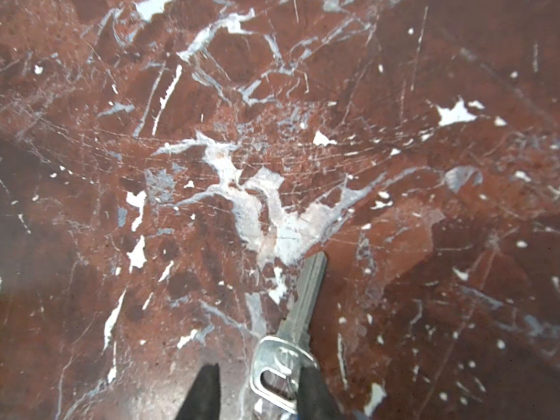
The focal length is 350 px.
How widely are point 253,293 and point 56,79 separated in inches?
6.29

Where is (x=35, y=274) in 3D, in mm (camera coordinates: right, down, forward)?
(-121, 30, 169)

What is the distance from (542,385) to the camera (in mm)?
119

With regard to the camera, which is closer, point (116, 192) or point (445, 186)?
point (445, 186)

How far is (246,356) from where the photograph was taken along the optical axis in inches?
5.51

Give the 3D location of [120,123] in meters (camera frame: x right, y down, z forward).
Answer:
(-0.082, -0.041, 0.172)

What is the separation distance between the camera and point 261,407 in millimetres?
136

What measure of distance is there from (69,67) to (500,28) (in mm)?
209

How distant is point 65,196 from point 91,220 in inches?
0.87

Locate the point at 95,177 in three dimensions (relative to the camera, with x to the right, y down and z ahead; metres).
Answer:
(-0.093, -0.015, 0.170)

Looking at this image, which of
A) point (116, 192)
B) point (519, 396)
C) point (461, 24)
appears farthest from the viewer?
point (116, 192)

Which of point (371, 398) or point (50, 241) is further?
point (50, 241)

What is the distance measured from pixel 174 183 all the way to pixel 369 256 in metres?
0.09

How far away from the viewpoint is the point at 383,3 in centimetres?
14.9

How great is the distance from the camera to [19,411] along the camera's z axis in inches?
6.28

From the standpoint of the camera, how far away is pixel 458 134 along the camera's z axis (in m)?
0.14

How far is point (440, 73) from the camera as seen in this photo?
5.50 inches

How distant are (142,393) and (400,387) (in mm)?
100

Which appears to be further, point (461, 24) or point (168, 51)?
point (168, 51)

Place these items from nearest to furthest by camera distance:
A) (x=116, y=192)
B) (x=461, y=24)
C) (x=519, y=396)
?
(x=519, y=396)
(x=461, y=24)
(x=116, y=192)

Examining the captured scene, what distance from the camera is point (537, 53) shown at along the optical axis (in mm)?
133

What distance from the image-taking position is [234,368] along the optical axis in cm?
14.0

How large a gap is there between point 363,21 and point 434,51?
3.2 cm
